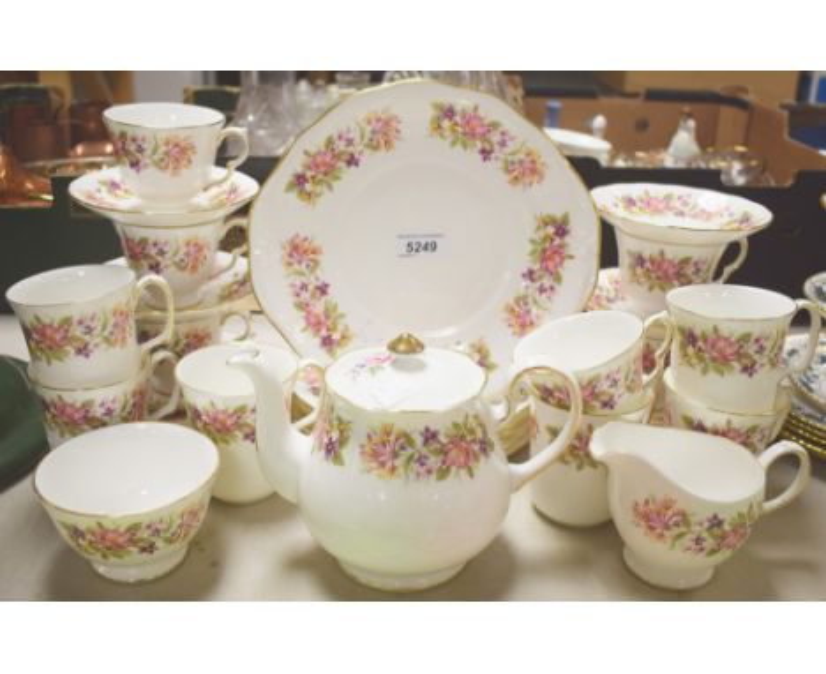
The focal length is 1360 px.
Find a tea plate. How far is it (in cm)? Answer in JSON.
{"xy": [422, 226], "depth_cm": 106.9}
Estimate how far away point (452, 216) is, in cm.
106.7
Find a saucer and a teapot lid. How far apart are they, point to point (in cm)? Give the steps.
Saucer: pixel (142, 212), depth ≈ 101.4 cm
Teapot lid: pixel (405, 376), depth ≈ 86.8 cm
Difference across the image ≈ 22.9 cm
Depth difference = 101.4 − 86.8 = 14.6 cm
Straight-line distance = √(difference across the image² + depth difference²) = √(22.9² + 14.6²) = 27.2 cm
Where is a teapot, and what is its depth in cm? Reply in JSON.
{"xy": [397, 457], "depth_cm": 84.4}
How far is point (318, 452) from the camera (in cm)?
87.4
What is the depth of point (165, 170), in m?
1.02
